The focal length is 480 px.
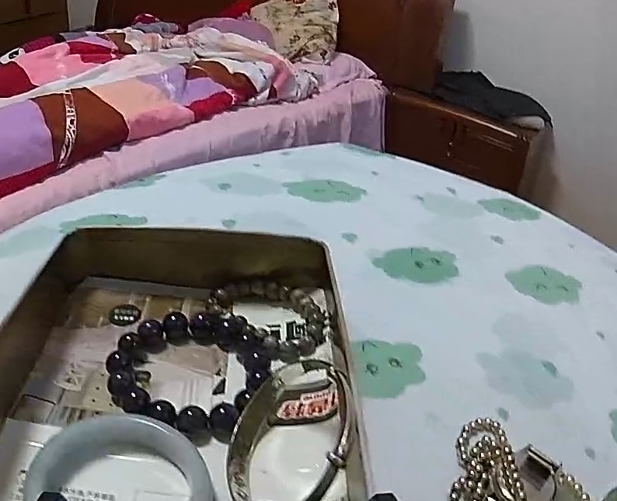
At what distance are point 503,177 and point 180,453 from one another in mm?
1544

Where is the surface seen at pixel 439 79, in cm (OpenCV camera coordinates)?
(50.9, -66.5, 170.0)

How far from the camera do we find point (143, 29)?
6.475 feet

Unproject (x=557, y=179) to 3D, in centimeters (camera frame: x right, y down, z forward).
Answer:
(100.2, -33.8, 173.7)

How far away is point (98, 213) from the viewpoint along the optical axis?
35.2cm

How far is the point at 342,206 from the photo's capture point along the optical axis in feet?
1.31

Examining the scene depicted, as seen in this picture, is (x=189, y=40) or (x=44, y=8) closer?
(x=189, y=40)

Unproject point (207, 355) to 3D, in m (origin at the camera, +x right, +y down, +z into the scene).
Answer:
(-0.051, 0.053, 0.234)

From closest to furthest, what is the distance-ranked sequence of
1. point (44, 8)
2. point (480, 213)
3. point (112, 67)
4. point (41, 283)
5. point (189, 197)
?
point (41, 283) < point (189, 197) < point (480, 213) < point (112, 67) < point (44, 8)

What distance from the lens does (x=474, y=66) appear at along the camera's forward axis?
5.800 feet

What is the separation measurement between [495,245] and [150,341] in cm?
28.3

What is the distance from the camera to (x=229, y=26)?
62.60 inches

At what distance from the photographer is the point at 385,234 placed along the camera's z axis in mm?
367

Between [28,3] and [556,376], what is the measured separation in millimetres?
3583

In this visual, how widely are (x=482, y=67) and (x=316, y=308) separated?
72.10 inches

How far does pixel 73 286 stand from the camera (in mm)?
260

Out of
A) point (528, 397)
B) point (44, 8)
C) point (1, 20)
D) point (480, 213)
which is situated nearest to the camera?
point (528, 397)

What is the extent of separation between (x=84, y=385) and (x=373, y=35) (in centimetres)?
178.2

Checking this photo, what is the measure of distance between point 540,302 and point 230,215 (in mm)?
240

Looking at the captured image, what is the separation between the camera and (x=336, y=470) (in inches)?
6.83

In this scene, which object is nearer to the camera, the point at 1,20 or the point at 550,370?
the point at 550,370

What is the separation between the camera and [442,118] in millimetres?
1561

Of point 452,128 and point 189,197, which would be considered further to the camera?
point 452,128
